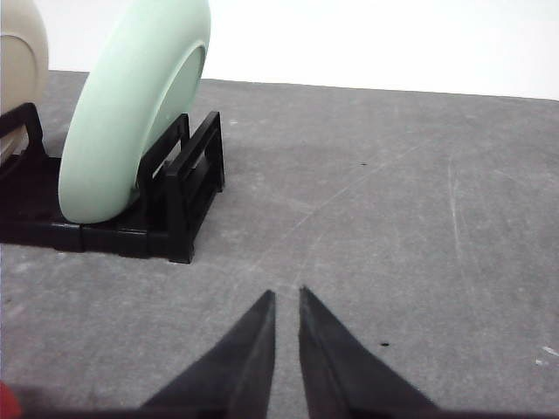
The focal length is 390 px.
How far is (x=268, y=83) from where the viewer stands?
679 mm

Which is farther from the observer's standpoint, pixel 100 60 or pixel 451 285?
pixel 451 285

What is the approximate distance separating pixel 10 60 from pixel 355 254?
30.9 cm

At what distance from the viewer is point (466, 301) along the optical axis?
0.910 feet

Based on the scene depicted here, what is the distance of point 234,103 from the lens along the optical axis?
59.0cm

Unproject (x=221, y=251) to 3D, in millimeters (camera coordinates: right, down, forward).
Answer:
(-52, 34, 312)

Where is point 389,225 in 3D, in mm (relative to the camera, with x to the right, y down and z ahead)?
(90, 15, 349)

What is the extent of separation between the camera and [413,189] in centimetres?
40.2

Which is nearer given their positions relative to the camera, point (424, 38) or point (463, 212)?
point (463, 212)

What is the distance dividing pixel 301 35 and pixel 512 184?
0.405m

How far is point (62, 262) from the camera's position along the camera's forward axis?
29.5 centimetres

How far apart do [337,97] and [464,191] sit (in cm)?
29.7

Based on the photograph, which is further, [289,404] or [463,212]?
[463,212]

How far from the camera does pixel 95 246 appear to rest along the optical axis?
0.303m

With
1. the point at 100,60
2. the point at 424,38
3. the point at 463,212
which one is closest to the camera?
the point at 100,60

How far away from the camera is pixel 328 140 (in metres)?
0.497

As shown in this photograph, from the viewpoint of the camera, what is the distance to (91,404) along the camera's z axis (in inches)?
8.13

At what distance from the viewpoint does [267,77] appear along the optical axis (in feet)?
2.253

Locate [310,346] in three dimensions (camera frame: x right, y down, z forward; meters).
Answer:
(0.006, 0.034, 0.096)

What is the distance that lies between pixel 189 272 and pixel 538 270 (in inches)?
10.48

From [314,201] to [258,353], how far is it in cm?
29.6

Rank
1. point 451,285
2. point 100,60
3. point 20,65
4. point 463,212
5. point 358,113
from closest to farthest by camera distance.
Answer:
point 100,60 → point 451,285 → point 20,65 → point 463,212 → point 358,113

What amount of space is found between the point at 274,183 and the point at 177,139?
0.373 feet
